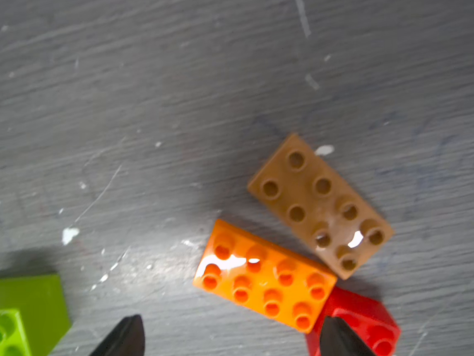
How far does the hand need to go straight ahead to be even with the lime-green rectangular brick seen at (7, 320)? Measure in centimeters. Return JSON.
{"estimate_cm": 2.1}
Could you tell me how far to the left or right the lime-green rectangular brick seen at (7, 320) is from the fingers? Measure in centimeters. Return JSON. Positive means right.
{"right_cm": -10.6}
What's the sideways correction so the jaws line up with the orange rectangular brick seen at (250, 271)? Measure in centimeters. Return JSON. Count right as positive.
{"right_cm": 0.4}
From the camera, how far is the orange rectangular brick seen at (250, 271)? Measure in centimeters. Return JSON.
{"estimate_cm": 12.8}
